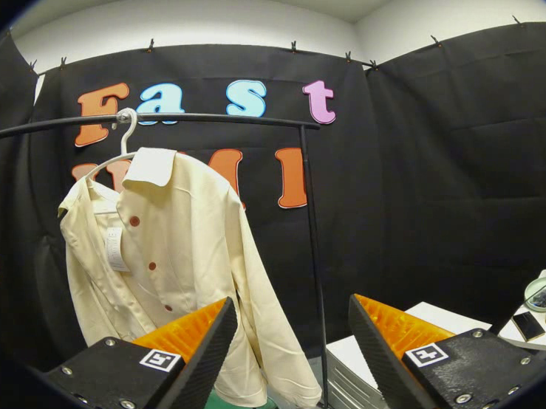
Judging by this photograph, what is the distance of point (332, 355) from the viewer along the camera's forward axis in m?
0.610

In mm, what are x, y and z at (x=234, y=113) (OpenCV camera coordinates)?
(-191, -497, 1048)

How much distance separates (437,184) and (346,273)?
2.510 ft

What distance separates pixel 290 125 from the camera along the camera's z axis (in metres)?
0.550

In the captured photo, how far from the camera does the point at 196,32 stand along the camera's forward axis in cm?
99.0

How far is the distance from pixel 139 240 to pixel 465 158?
126.9 cm

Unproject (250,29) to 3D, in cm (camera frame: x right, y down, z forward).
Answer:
(-17.1, -126.3, 110.7)

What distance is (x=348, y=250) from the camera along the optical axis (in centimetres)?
126.5

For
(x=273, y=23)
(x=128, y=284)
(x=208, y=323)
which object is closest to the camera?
(x=208, y=323)

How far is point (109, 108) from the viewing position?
85.9cm

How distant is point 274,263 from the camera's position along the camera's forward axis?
1139mm

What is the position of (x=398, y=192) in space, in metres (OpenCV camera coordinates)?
(0.734, -0.075, 1.235)

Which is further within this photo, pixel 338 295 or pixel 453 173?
pixel 338 295

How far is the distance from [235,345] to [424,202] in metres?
1.193

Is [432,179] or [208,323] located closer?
[208,323]

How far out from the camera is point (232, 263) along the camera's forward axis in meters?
0.325

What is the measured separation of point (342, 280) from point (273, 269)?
440 millimetres

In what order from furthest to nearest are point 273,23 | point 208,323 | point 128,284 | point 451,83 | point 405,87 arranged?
1. point 273,23
2. point 405,87
3. point 451,83
4. point 128,284
5. point 208,323

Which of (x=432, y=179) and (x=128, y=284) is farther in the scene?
(x=432, y=179)

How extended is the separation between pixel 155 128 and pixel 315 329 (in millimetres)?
1511

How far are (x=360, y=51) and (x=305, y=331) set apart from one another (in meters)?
2.814

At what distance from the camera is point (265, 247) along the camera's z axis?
1125 mm

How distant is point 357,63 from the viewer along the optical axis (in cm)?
125.0
